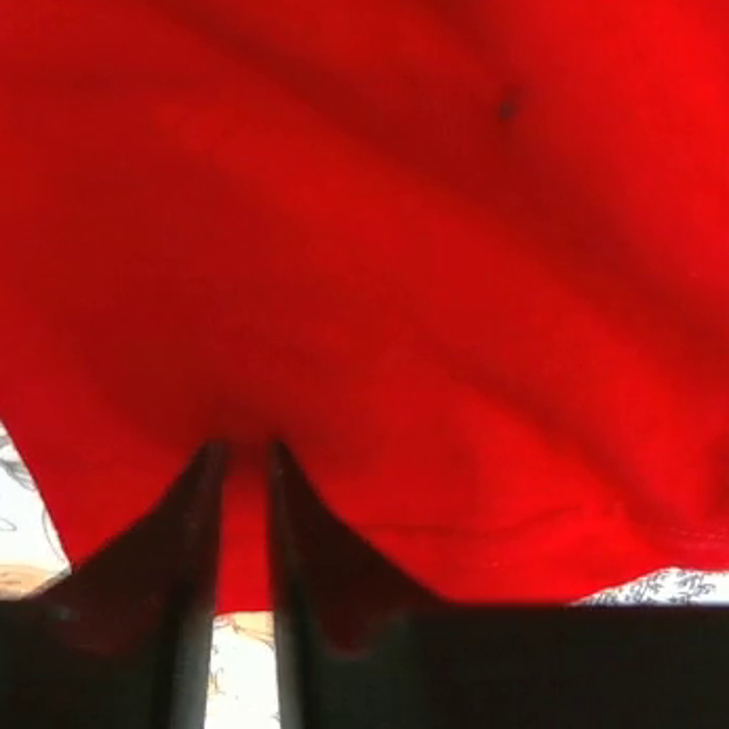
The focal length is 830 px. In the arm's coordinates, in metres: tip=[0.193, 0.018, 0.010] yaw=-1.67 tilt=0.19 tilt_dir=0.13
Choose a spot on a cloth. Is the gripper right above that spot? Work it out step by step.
Cloth: pixel (475, 171)
Where the gripper would land: (241, 454)
Gap right in the picture: about 0.032 m
Gap up in the picture: about 0.057 m
Picture right, in the arm's axes = (cos(yaw), sin(yaw)) = (cos(-1.67), sin(-1.67)) = (-0.099, -0.995)
Picture up, in the arm's axes = (-sin(yaw), cos(yaw)) = (0.995, -0.099)
Move = gap right * picture right + gap up * picture up = 0.032 * (-0.099, -0.995) + 0.057 * (0.995, -0.099) = (0.054, -0.037) m
Goal = tip + move = (0.193, 0.018) + (0.054, -0.037) = (0.247, -0.019) m
Length of the move = sqrt(0.054^2 + (-0.037)^2) = 0.065 m
Lined up (within 0.02 m)? 0.065 >= 0.02, so no
